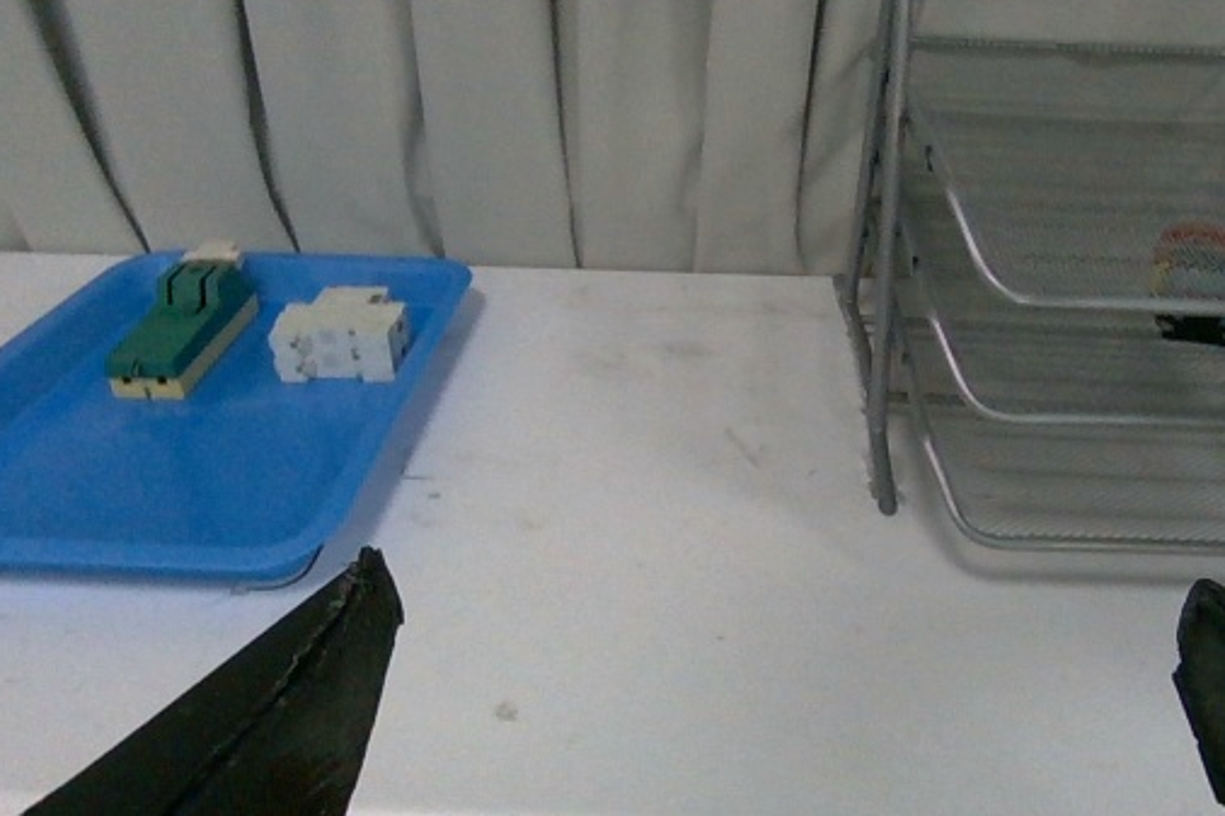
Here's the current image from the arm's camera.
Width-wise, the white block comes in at 3.4 in.
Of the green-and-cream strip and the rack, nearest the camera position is the rack.
